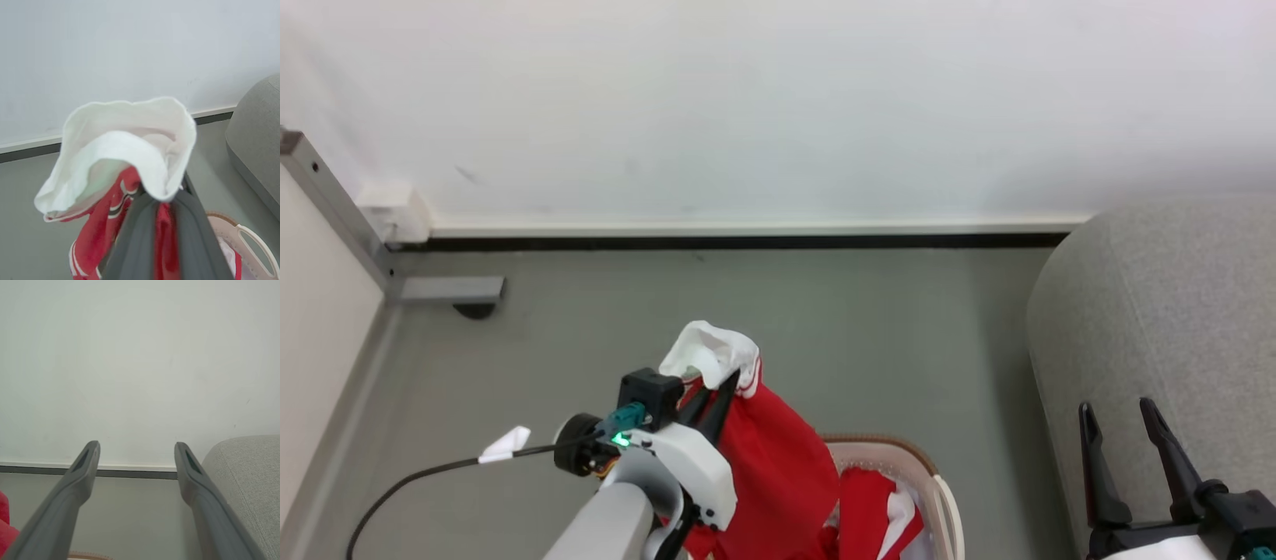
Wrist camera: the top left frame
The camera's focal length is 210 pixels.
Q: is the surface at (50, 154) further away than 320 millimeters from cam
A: yes
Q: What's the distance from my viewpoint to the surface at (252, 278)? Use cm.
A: 37.7 centimeters
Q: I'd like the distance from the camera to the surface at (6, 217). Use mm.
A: 568 millimeters
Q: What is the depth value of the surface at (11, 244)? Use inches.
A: 20.3 inches
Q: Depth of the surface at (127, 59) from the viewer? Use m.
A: 0.611 meters
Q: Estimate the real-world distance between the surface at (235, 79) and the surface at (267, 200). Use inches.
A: 18.7 inches
